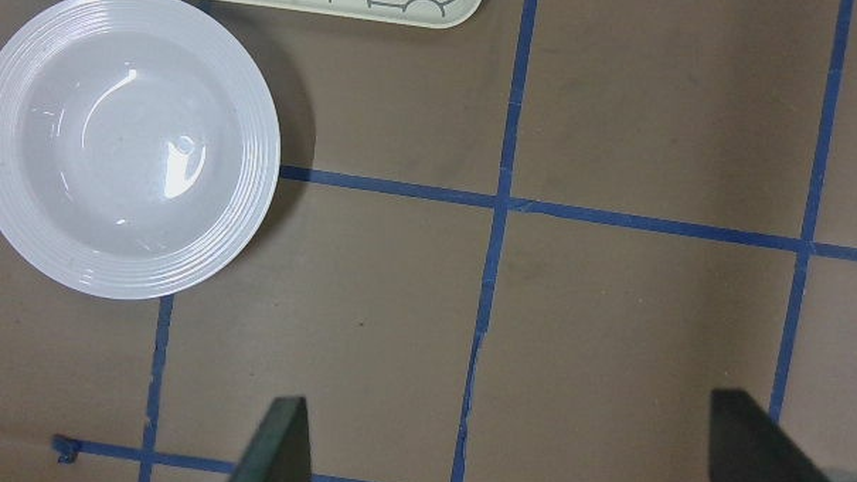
Input: Should a person facing the camera turn right to look at the round plate near column 139, row 135?
Output: yes
Input: Pulling the round plate near column 139, row 135 to centre it in the picture: is the trailing edge its left or right side?
Output: left
